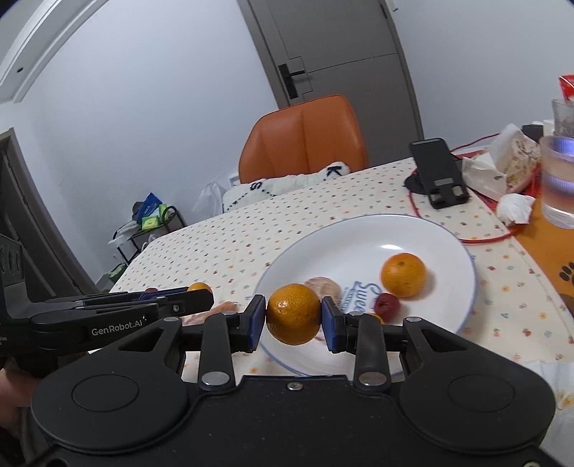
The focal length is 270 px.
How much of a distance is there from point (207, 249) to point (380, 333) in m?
0.44

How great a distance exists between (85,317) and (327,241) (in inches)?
10.07

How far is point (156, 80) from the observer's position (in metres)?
1.44

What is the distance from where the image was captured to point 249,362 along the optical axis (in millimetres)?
233

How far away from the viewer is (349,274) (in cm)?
28.2

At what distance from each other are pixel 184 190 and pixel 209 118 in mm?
577

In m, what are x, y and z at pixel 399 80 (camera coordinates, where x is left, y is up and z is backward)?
(-0.667, 1.006, -1.407)

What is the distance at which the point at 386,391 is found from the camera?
2.09 inches

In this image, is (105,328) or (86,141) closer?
(105,328)

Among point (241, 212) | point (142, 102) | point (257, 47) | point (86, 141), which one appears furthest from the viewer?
point (86, 141)

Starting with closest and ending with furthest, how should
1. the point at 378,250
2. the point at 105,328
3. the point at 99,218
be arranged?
the point at 105,328 → the point at 378,250 → the point at 99,218

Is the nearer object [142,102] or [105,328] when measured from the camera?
[105,328]

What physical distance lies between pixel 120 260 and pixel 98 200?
0.58 meters

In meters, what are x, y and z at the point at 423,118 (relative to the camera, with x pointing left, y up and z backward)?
(-0.826, 0.772, -1.464)

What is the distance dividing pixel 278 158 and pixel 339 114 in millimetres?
272

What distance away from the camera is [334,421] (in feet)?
0.14

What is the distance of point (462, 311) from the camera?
16.2 cm

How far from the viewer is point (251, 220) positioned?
51.5 cm

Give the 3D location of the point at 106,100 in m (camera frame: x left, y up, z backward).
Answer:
(1.454, 1.053, -1.476)

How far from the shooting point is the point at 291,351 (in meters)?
0.20

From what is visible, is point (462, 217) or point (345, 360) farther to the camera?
point (462, 217)

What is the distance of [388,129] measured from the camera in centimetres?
159.0

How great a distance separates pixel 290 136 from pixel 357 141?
0.27 meters
